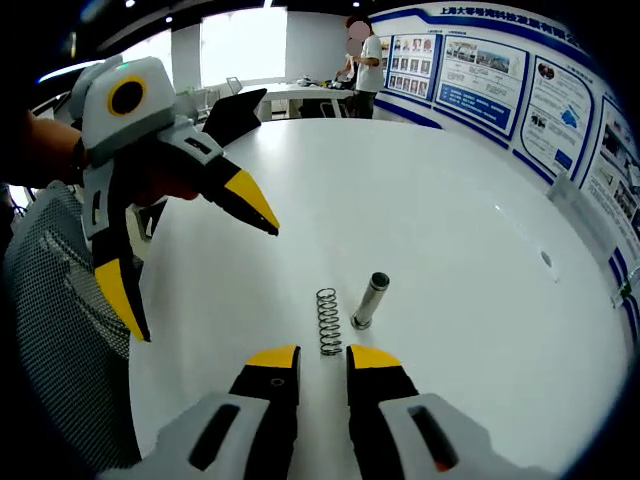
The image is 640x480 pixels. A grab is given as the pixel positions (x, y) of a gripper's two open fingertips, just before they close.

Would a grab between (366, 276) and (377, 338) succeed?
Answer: Yes

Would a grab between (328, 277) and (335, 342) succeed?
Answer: No

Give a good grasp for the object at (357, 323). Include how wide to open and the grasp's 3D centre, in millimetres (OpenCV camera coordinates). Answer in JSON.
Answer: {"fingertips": [[365, 286], [371, 327]], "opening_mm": 31, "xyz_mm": [29, 39, 135]}

